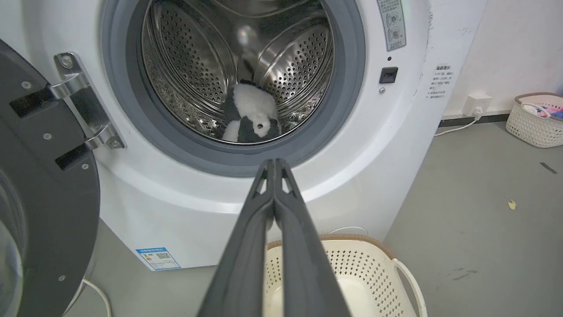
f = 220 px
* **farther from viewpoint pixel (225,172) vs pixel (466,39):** Pixel (225,172).
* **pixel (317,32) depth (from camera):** 60.9 centimeters.
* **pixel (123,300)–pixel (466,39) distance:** 84.0 centimeters.
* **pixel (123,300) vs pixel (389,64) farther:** Pixel (123,300).
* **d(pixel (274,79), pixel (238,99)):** 16.7 centimeters.
